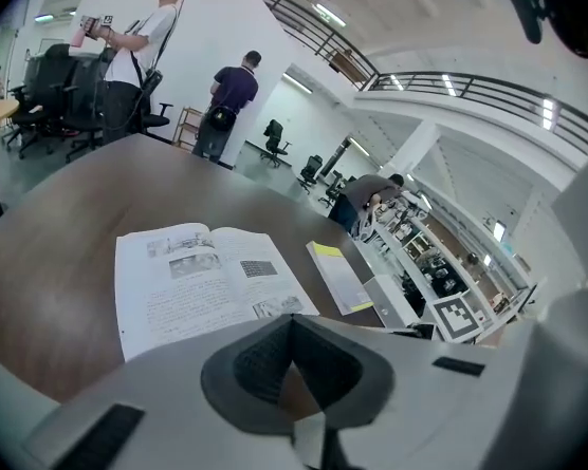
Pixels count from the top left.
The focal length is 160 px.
### Estimate how far from the lens point (280, 313) is.
0.280 meters

### Who's closer to the camera, point (310, 368) or point (288, 221)?
point (310, 368)

### Is point (287, 102) farther from the camera than point (308, 241)?
yes

